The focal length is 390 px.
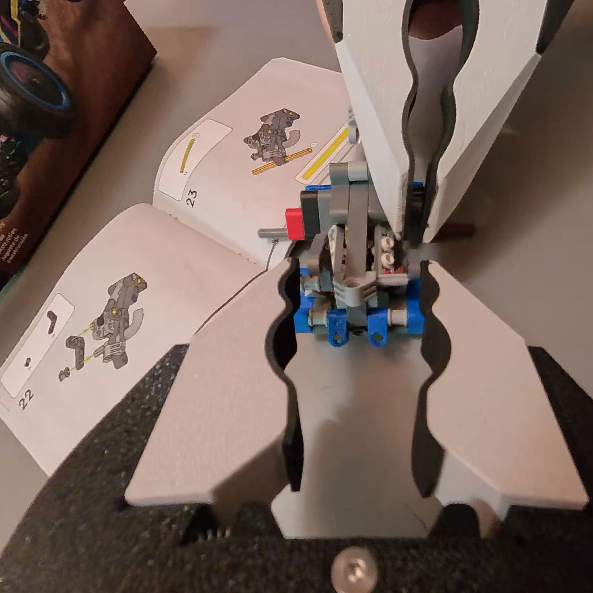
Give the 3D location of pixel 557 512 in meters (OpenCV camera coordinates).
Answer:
(0.041, 0.034, 0.054)

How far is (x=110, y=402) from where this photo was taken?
0.647 ft

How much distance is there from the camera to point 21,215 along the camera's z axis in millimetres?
261

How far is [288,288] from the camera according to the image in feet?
0.40

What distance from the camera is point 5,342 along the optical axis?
249 millimetres

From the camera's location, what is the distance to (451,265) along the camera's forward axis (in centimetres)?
17.1

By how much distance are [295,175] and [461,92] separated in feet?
0.37

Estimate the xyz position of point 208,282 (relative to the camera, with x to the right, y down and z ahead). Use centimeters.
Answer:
(-4.0, -0.7, 20.3)

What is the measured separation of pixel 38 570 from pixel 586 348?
0.17 m

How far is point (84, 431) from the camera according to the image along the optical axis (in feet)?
0.65

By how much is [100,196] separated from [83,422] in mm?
145

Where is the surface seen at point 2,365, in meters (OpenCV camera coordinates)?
(-0.152, 0.037, 0.237)

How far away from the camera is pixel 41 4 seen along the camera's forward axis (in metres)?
0.25

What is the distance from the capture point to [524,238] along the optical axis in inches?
6.43

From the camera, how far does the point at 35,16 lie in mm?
247
